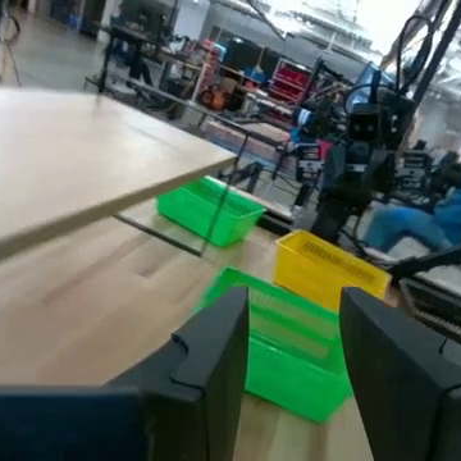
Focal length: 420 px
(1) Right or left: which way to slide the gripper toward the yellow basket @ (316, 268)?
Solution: Right.
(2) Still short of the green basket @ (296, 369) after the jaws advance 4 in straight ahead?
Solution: Yes.
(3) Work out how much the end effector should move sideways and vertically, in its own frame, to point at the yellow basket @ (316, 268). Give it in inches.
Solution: 2.2 in right; 6.8 in down.
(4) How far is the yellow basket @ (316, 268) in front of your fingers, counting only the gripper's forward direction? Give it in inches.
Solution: About 15.7 in.
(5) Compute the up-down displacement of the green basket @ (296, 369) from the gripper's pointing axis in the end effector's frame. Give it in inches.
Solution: 6.4 in down.
